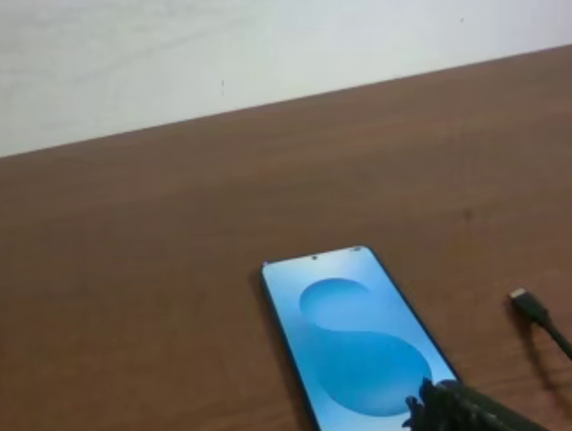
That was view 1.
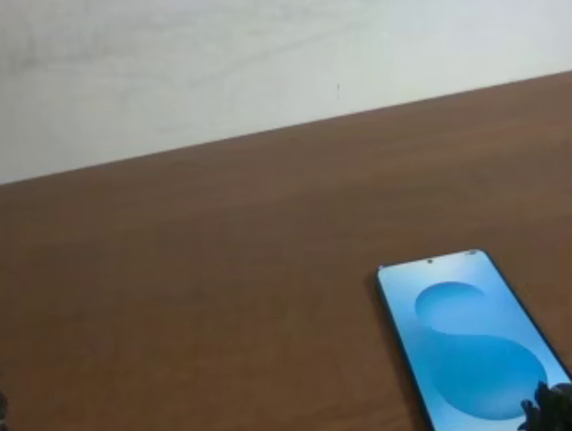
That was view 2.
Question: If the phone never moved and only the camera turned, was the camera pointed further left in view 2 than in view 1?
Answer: yes

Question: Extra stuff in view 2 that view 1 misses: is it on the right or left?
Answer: left

